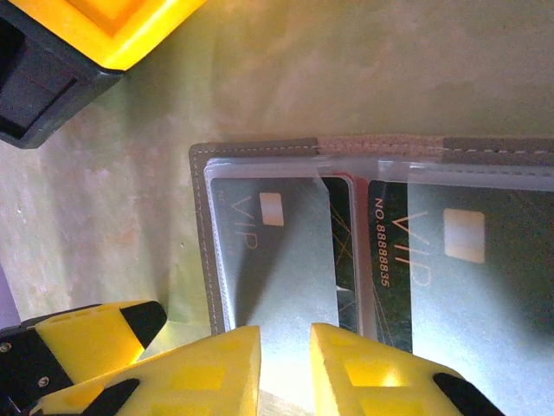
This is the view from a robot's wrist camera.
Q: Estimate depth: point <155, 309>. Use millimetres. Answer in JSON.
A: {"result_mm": 200}
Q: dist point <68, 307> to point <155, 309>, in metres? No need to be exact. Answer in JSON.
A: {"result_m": 0.18}
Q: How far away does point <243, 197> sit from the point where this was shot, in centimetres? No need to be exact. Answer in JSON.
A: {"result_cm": 12}
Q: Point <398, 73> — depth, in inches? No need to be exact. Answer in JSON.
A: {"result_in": 3}
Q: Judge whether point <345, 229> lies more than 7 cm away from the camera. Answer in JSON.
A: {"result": true}
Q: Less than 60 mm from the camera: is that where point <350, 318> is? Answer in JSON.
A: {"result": false}
